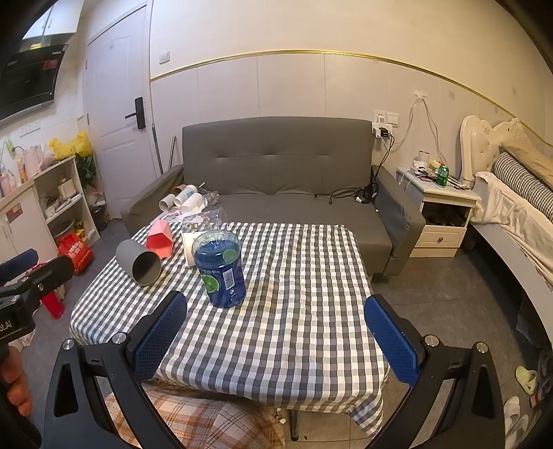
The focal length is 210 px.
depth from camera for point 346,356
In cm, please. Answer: Around 23.9 centimeters.
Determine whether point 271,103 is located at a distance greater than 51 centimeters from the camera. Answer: Yep.
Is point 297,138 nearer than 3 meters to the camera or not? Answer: Yep.
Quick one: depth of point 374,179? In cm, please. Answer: Around 109.4 centimeters.
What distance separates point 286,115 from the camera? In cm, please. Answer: Around 113.8 centimeters.
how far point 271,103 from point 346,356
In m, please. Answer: Around 1.280 meters.
